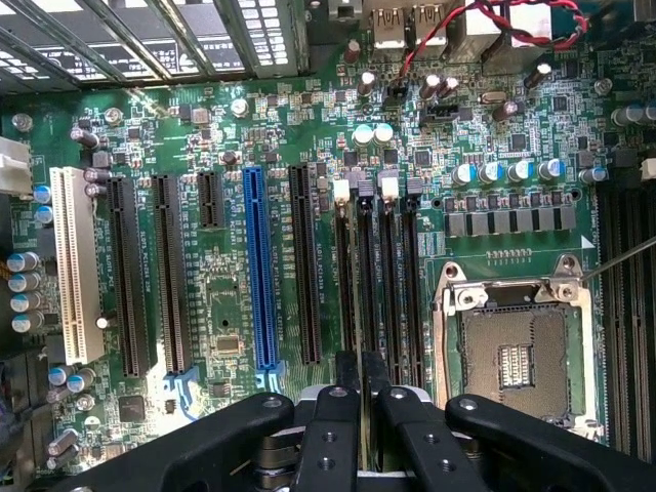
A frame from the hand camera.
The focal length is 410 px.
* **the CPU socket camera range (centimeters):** 19
